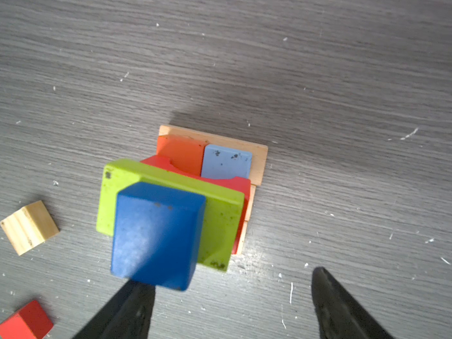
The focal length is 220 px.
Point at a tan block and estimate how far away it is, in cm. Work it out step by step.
Location: (28, 227)
Endpoints: (19, 209), (39, 244)
Apparent size = sqrt((39 - 19)^2 + (244 - 209)^2) = 40 px
True size ≈ 3.1 cm
Distance = focal length * true size / apparent size = 220 * 3.1 / 40 = 17.1 cm
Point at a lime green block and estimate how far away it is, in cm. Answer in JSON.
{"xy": [125, 172], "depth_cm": 9.1}
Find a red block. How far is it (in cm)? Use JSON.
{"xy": [26, 327], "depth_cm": 18.8}
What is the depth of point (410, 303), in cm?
15.8
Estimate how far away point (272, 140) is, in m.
0.154
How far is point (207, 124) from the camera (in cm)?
15.8
